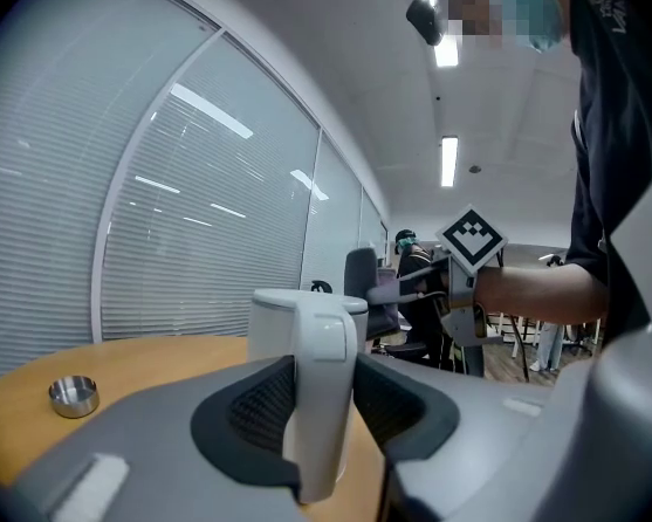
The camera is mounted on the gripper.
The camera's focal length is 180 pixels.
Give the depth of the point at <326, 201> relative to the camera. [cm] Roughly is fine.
157
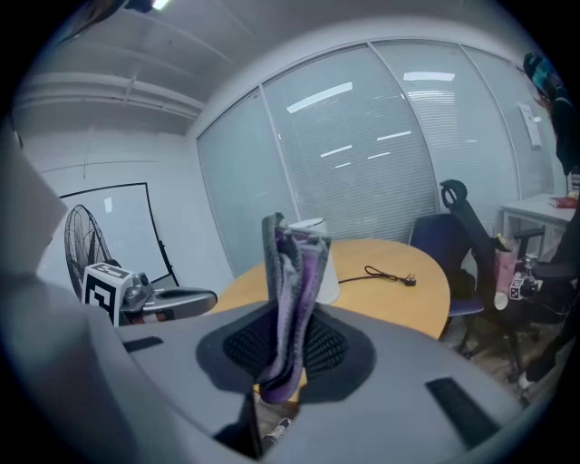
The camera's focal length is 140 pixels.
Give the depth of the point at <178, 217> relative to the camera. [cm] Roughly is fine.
133
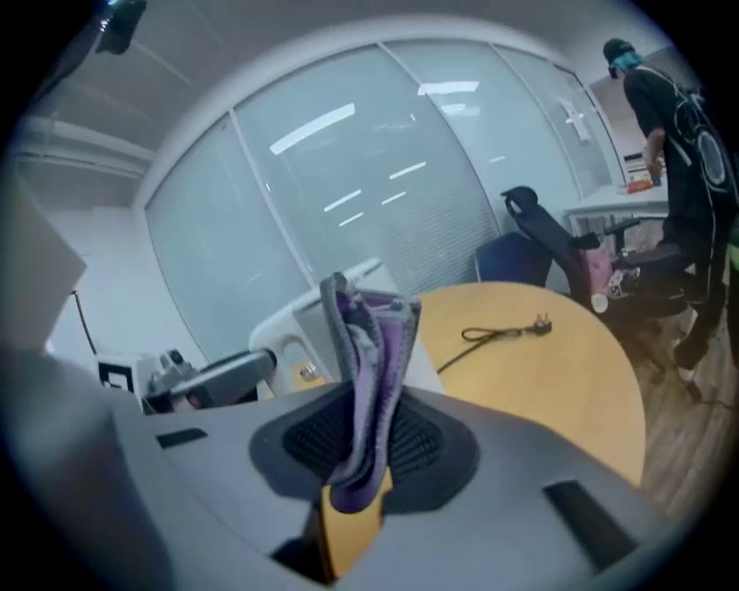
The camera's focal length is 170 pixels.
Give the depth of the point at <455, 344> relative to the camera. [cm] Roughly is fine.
40
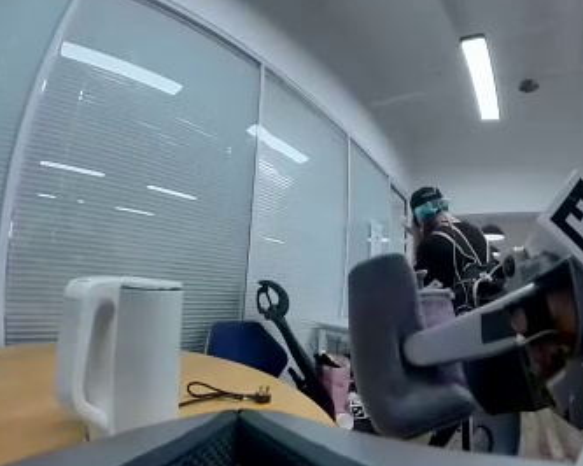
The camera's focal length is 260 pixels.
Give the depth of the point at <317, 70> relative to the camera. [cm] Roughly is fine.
224
